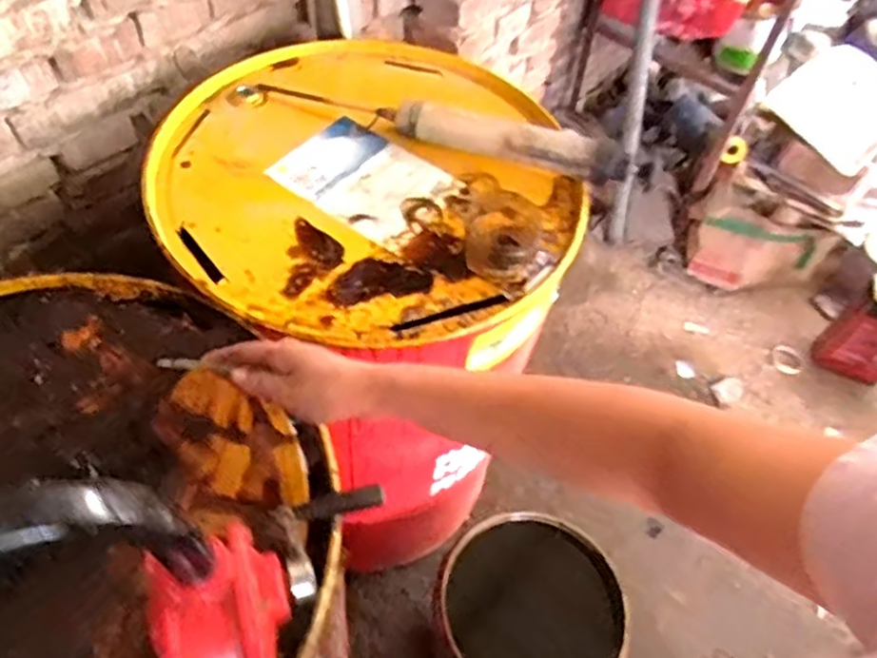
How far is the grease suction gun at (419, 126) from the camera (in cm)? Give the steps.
Opposite edges: (257, 83), (626, 171)
True size: about 50.7 cm
Apparent size = sqrt((626 - 257)^2 + (171 - 83)^2) = 379 px
Focal length: about 670 px
Distance from the camera = focal length * true size / apparent size = 670 * 50.7 / 379 = 89.6 cm
